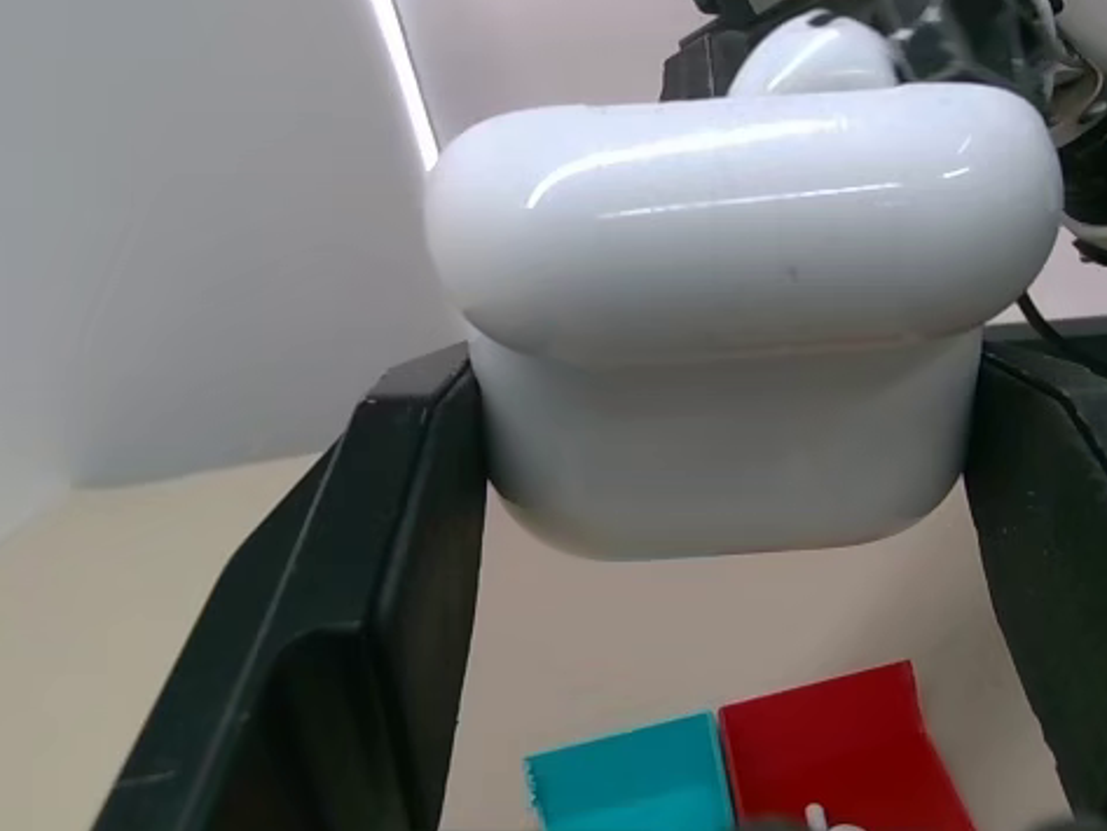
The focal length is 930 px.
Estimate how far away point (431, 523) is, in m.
0.073
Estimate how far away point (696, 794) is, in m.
0.313
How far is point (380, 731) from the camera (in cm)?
6.5
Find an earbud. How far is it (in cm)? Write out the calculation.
Location: (822, 52)
Opposite edges: (750, 56), (888, 49)
Span in pixels = √((888 - 750)² + (56 - 49)²) = 138 px
Physical span ≈ 1.3 cm
Distance = focal length × physical span / span in pixels = 930 × 1.3 / 138 = 8.8 cm
